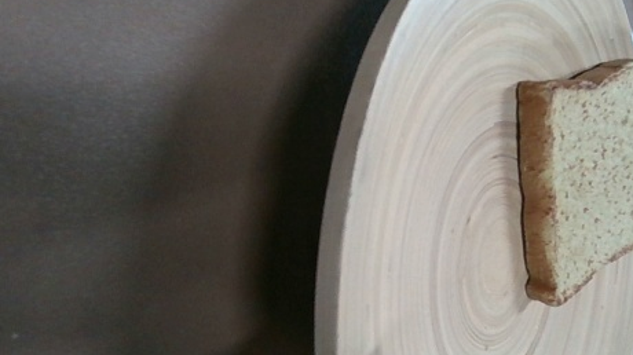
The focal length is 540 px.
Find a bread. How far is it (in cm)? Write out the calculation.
Pixel: (603, 132)
Edge pixels: (602, 65), (607, 263)
Span in pixels = √((607 - 602)² + (263 - 65)²) = 198 px
Actual span ≈ 11.1 cm
Depth = focal length × actual span / span in pixels = 540 × 11.1 / 198 = 30.3 cm
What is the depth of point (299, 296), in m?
0.18
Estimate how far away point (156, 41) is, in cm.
13.6
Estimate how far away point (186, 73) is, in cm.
14.3
